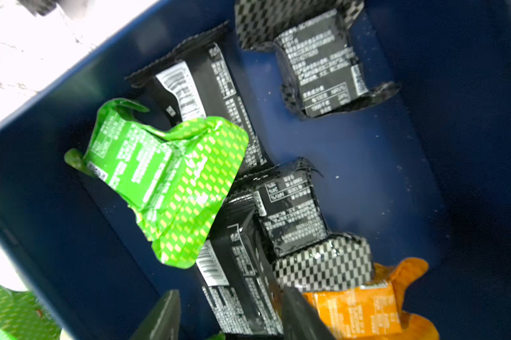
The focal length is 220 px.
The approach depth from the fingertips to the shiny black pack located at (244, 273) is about 0.7 inches.
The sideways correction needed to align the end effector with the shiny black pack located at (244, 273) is 0.3 inches to the right.
